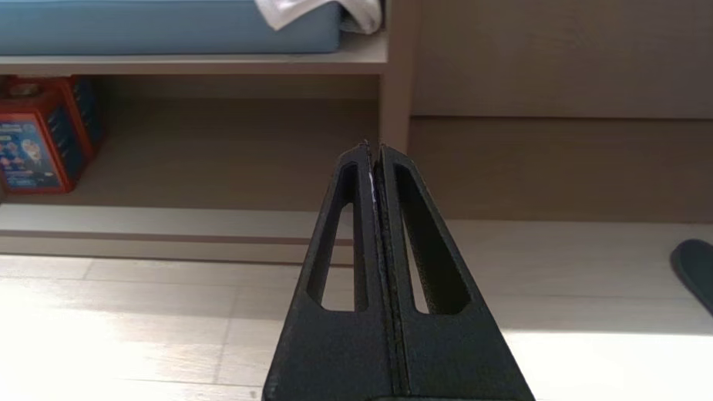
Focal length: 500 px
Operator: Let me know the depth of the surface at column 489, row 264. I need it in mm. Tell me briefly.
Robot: The surface at column 489, row 264 has a depth from the camera of 982 millimetres.
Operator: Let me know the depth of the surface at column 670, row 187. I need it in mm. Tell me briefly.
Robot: The surface at column 670, row 187 has a depth from the camera of 1134 millimetres.
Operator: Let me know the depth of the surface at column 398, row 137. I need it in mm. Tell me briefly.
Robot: The surface at column 398, row 137 has a depth from the camera of 759 millimetres.
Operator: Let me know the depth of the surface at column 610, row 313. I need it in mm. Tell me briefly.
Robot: The surface at column 610, row 313 has a depth from the camera of 902 millimetres.
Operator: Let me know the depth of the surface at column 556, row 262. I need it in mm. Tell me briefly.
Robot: The surface at column 556, row 262 has a depth from the camera of 986 millimetres.
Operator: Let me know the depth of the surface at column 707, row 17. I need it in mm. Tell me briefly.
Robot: The surface at column 707, row 17 has a depth from the camera of 1154 millimetres.
